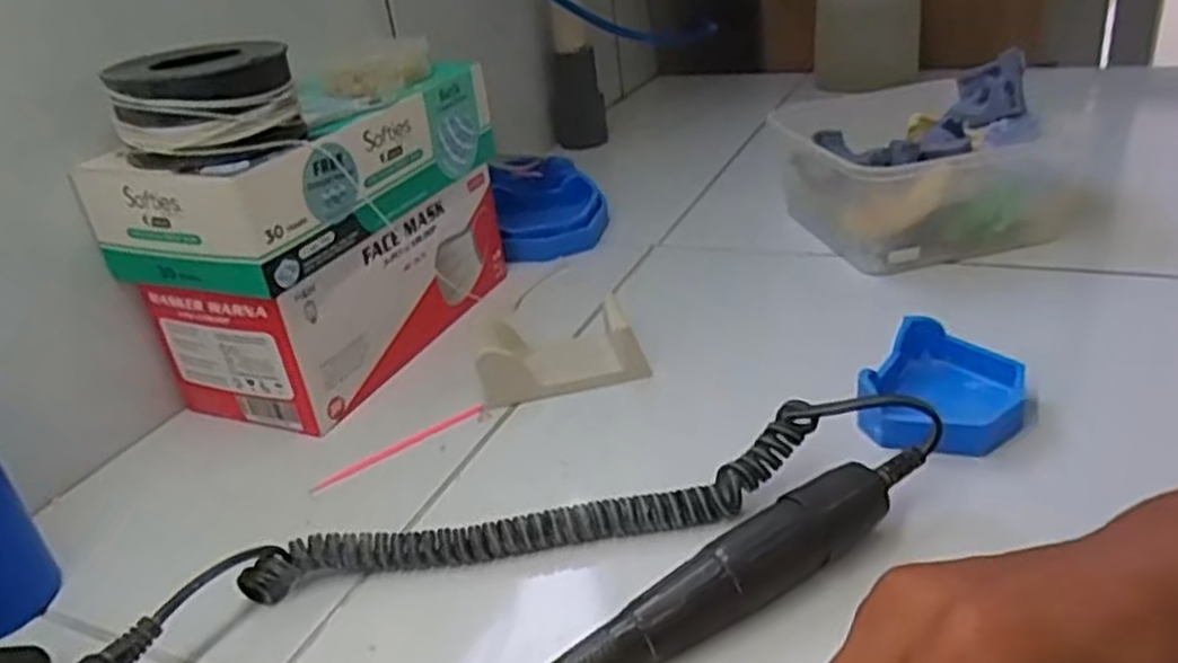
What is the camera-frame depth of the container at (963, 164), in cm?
57.6
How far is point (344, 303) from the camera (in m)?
0.475
